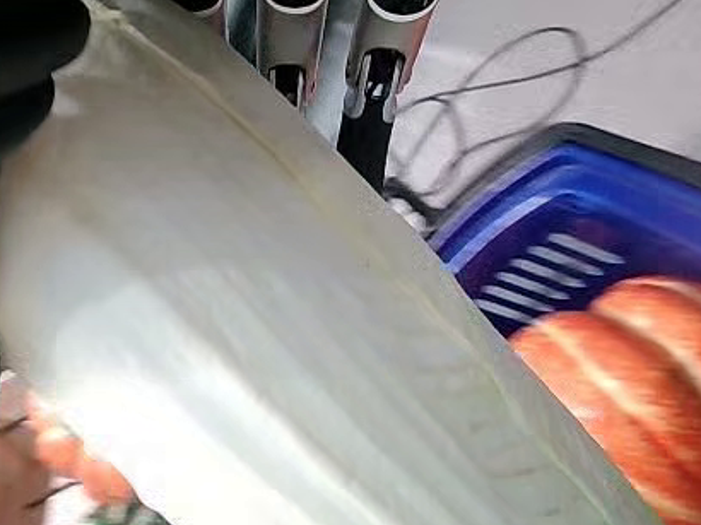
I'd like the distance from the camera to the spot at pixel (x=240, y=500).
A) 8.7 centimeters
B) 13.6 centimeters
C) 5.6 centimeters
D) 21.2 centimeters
A) 8.7 centimeters
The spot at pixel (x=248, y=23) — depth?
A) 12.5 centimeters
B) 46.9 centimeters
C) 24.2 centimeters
A) 12.5 centimeters
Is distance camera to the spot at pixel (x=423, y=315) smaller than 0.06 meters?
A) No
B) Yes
A) No
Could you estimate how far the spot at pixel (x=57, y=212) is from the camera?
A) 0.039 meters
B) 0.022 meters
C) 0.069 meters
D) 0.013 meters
C) 0.069 meters
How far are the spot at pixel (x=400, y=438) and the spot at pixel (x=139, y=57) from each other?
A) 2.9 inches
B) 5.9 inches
A) 2.9 inches
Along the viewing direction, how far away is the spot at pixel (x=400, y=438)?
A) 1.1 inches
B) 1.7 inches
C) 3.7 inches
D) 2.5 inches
C) 3.7 inches
